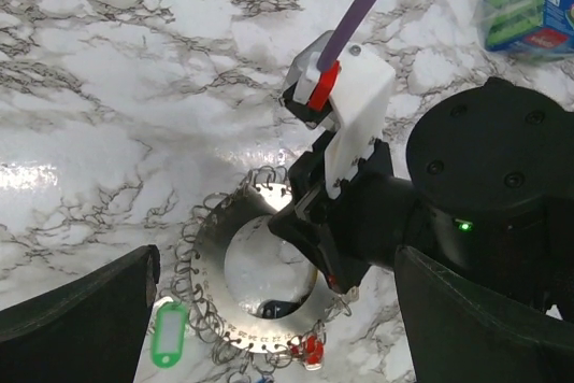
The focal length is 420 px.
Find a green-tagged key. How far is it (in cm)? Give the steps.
Position in the image: (172, 315)
Edges: (164, 366), (173, 303)
Apparent size = sqrt((173 - 164)**2 + (366 - 303)**2) = 64 px
True size ~ 4.7 cm
Distance from the camera = focal length * true size / apparent size = 420 * 4.7 / 64 = 30.8 cm
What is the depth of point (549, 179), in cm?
13.6
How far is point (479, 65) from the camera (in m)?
0.512
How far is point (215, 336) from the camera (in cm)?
33.3
